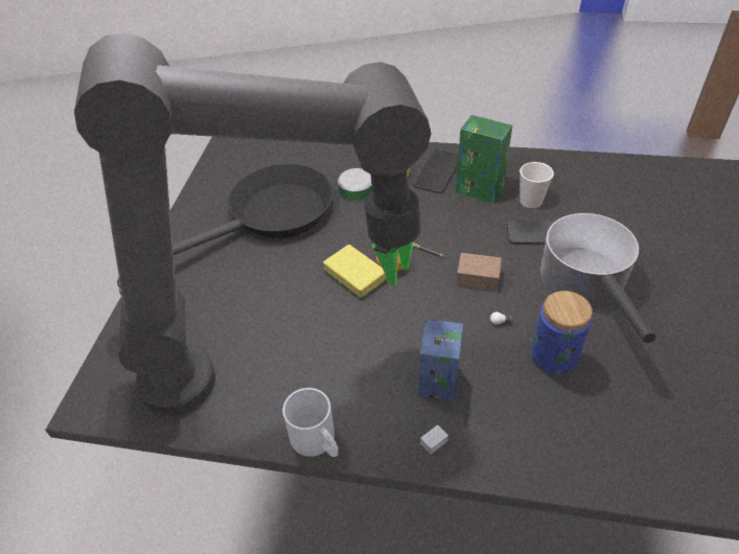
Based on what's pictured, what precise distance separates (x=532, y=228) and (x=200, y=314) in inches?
28.75

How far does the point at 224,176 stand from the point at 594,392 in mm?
994

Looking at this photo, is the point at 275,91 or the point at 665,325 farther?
the point at 665,325

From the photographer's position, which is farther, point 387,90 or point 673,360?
point 673,360

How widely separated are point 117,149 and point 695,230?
119.0 centimetres

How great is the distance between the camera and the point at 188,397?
109.6cm

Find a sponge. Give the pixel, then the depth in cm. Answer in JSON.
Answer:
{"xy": [354, 272], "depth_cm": 129.3}

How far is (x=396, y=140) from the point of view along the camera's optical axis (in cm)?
83.7

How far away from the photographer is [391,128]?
821 mm

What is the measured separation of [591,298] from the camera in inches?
48.43

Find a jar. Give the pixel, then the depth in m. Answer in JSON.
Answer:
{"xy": [561, 331], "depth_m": 1.059}

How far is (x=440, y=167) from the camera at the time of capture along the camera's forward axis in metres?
1.555

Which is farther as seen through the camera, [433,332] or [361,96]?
[433,332]

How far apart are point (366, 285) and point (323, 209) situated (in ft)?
0.911

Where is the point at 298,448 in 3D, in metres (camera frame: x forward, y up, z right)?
(1.043, -0.283, -0.117)

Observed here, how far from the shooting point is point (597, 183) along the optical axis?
150.4cm

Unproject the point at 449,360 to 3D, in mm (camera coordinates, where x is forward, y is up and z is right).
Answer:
(1028, -134, 129)

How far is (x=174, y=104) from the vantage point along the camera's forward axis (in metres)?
0.733

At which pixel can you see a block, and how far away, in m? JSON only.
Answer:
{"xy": [434, 439], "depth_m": 1.044}

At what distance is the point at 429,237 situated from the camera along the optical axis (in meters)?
1.399

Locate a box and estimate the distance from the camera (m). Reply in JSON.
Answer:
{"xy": [483, 158], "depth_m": 1.396}
